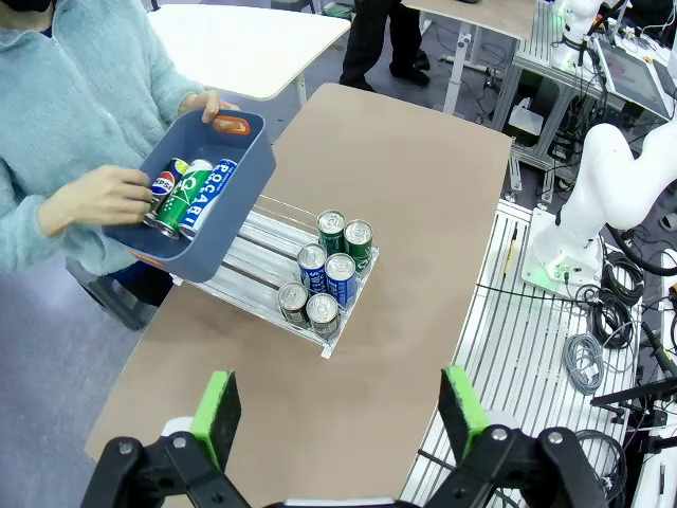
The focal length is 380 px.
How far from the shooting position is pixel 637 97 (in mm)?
1248

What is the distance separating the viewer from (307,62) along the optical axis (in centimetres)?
118.2

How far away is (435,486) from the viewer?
68.3 centimetres

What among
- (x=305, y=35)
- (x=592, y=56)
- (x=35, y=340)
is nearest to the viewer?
(x=305, y=35)

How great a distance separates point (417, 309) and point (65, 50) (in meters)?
0.81

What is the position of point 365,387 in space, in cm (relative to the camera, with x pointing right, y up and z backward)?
(4.6, -24.2, -67.4)

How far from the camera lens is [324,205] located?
0.87 metres

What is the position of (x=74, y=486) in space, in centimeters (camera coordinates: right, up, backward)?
(-125.2, -108.1, -123.1)

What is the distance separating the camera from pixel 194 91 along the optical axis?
0.72 m

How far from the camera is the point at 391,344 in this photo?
713mm

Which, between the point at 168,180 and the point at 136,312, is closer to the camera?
the point at 168,180

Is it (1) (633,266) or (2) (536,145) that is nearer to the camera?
(1) (633,266)

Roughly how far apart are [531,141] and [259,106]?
5.779ft

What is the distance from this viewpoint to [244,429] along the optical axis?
637 millimetres

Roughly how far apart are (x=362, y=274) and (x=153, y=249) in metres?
0.40

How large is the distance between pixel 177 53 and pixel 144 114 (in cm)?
87.0

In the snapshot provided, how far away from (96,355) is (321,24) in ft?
6.00

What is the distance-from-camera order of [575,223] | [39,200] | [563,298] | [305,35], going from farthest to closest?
[305,35], [563,298], [575,223], [39,200]

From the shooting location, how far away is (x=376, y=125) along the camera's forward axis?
1.00 meters

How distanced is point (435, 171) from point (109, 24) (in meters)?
0.80

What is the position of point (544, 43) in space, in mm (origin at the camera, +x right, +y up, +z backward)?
(1045, 1089, -1538)

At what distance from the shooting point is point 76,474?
1265 mm

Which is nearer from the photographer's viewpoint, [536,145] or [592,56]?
[592,56]
